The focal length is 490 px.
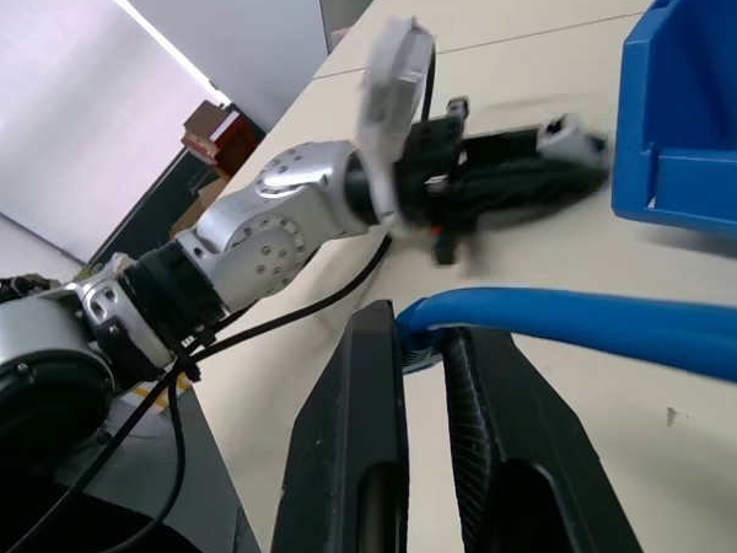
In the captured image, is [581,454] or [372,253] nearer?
[581,454]

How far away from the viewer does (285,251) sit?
0.29 metres

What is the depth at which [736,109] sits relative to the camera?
0.682 ft

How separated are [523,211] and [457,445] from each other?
0.24 meters

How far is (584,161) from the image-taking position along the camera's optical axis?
251mm

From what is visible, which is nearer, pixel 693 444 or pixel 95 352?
pixel 693 444

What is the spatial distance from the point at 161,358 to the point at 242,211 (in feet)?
0.32

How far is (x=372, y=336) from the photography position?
8.0 centimetres

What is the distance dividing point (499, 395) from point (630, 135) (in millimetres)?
162

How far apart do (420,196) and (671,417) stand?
0.514 ft

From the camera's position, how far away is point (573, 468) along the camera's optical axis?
0.06 metres

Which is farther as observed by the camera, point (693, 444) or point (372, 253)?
point (372, 253)

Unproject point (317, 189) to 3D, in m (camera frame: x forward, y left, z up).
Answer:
(0.289, 0.030, 0.052)

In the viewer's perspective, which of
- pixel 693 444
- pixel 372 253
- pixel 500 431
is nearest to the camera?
pixel 500 431

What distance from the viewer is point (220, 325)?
1.021 feet

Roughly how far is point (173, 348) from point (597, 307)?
0.890ft

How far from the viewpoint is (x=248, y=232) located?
11.13 inches

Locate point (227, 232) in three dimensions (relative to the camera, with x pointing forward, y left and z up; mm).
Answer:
(279, 81, 25)

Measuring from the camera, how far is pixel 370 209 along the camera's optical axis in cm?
29.3

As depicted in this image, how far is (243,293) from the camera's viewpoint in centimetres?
29.3

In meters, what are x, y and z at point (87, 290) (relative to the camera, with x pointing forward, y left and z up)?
(0.271, 0.159, -0.008)

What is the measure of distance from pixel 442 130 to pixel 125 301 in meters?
0.20

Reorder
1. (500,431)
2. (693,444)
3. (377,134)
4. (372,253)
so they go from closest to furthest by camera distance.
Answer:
(500,431), (693,444), (377,134), (372,253)
